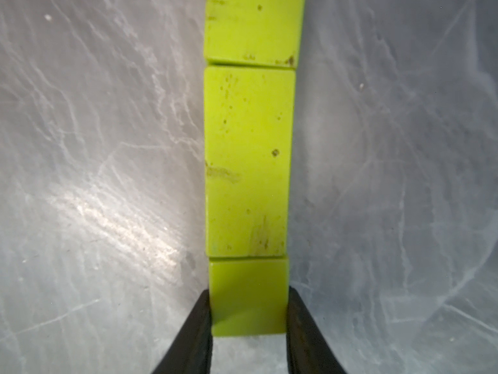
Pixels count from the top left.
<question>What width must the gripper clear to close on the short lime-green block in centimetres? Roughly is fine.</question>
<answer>3</answer>
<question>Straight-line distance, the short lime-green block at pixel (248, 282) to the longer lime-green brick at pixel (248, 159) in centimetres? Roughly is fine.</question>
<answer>4</answer>
